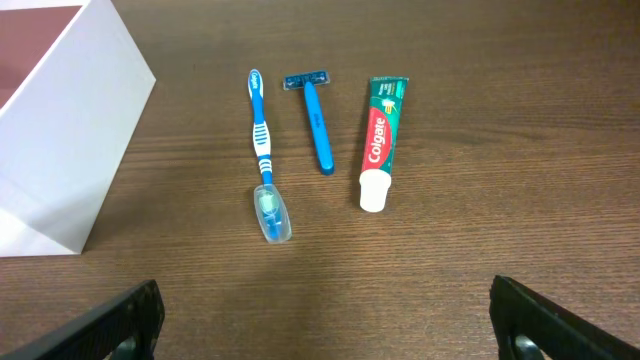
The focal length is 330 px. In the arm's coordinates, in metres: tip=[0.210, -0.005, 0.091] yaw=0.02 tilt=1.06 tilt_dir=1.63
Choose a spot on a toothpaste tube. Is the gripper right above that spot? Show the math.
Toothpaste tube: pixel (387, 86)
Where the gripper would land: (329, 352)
Offset right in the image ≈ 0.054 m
Offset up in the image ≈ 0.205 m
Image right, in the arm's axes = (cos(yaw), sin(yaw)) = (cos(0.02), sin(0.02)) = (1.000, 0.020)
Image up, in the arm's axes = (-sin(yaw), cos(yaw)) = (-0.020, 1.000)
Move = offset right × image right + offset up × image up = 0.054 × (1.000, 0.020) + 0.205 × (-0.020, 1.000) = (0.050, 0.206) m
New position = tip + move = (0.210, -0.005) + (0.050, 0.206) = (0.260, 0.201) m
Distance to move = √(0.050² + 0.206²) = 0.212 m
Lined up (within 0.02 m)? 0.212 ≥ 0.02, so no
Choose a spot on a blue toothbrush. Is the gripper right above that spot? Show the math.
Blue toothbrush: pixel (272, 214)
Where the gripper would land: (329, 352)
Offset right in the image ≈ -0.034 m
Offset up in the image ≈ 0.076 m
Image right, in the arm's axes = (cos(yaw), sin(yaw)) = (cos(0.02), sin(0.02)) = (1.000, 0.020)
Image up, in the arm's axes = (-sin(yaw), cos(yaw)) = (-0.020, 1.000)
Move = offset right × image right + offset up × image up = -0.034 × (1.000, 0.020) + 0.076 × (-0.020, 1.000) = (-0.036, 0.075) m
New position = tip + move = (0.210, -0.005) + (-0.036, 0.075) = (0.174, 0.070) m
Distance to move = √((-0.036)² + 0.075²) = 0.083 m
Lined up (within 0.02 m)? 0.083 ≥ 0.02, so no
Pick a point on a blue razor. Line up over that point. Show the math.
Blue razor: pixel (303, 80)
Where the gripper would land: (329, 352)
Offset right in the image ≈ -0.021 m
Offset up in the image ≈ 0.224 m
Image right, in the arm's axes = (cos(yaw), sin(yaw)) = (cos(0.02), sin(0.02)) = (1.000, 0.020)
Image up, in the arm's axes = (-sin(yaw), cos(yaw)) = (-0.020, 1.000)
Move = offset right × image right + offset up × image up = -0.021 × (1.000, 0.020) + 0.224 × (-0.020, 1.000) = (-0.025, 0.224) m
New position = tip + move = (0.210, -0.005) + (-0.025, 0.224) = (0.185, 0.219) m
Distance to move = √((-0.025)² + 0.224²) = 0.225 m
Lined up to begin with (within 0.02 m)? 0.225 ≥ 0.02, so no
